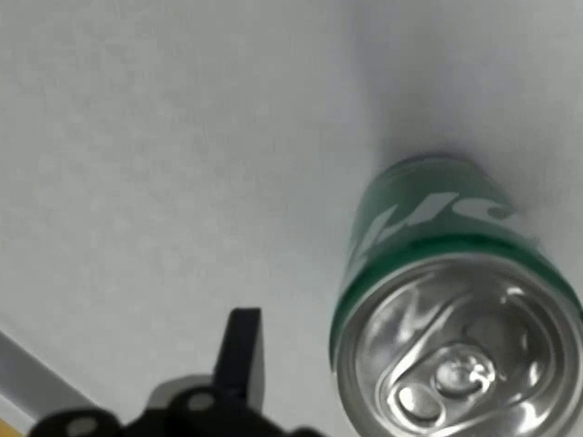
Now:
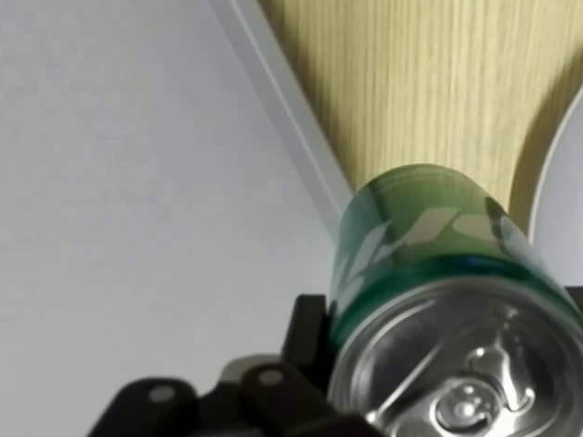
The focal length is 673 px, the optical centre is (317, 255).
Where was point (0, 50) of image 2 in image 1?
[373, 58]
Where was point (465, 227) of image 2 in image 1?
moved
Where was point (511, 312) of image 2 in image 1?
moved
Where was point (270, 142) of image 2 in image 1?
out of view
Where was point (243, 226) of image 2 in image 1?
out of view
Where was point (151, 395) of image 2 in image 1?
on the gripper
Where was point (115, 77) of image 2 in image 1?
[529, 32]
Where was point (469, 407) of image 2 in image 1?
moved
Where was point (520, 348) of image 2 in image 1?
moved
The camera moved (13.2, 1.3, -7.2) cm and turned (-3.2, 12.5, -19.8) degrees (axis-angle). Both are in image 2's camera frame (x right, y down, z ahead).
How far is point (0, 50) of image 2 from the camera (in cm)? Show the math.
Match in image 1: (373, 58)
Lens distortion: small
With the camera's turn undone = (373, 58) rotated by (3.2, -12.5, 19.8) degrees = (299, 24)
Disparity in x = 299 - 0 = 299 px
Pixels from centre = 299 - 317 = -18 px
Depth = (focal length · move right - pixels from centre · move ahead) / disparity = (673 · 13.2 - (-18) · (-7.2)) / 299 = (8883.6 - 129.6) / 299 = 8754 / 299 = 29.3 cm
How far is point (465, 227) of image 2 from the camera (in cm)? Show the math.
Match in image 1: it moved, so can't triangulate
Estimated depth ≈ 15.3 cm
